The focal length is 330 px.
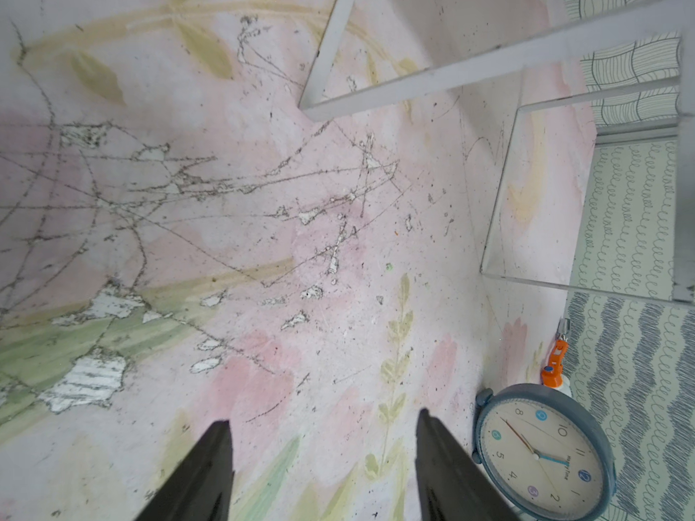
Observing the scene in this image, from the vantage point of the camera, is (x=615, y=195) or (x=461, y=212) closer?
(x=461, y=212)

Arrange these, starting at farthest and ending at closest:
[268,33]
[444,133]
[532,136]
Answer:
1. [532,136]
2. [444,133]
3. [268,33]

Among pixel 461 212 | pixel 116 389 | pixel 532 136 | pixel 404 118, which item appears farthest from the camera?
pixel 532 136

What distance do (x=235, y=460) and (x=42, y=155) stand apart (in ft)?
0.529

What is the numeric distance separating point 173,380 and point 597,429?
1.303 ft

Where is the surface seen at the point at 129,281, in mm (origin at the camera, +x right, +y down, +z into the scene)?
(-92, 8, 135)

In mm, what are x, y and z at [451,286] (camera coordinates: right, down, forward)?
(102, 24, 344)

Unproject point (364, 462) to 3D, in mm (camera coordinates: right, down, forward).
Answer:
(12, 147, 268)

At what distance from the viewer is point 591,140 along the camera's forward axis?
73.1 cm

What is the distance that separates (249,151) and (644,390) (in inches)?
31.75

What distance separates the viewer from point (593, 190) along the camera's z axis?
31.52 inches

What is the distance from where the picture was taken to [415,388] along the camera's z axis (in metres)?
0.311

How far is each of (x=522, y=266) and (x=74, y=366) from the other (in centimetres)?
50.9

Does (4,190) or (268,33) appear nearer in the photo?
(4,190)

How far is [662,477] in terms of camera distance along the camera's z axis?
0.608 meters

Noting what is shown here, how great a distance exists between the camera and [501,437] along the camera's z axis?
40.3 centimetres

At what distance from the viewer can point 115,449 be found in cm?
13.8

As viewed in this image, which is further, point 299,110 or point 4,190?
point 299,110

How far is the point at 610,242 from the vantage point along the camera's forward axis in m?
0.751

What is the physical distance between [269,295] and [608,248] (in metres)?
0.820

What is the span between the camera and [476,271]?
381 mm

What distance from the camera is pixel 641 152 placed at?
763 millimetres

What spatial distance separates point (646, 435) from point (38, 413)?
2.797ft
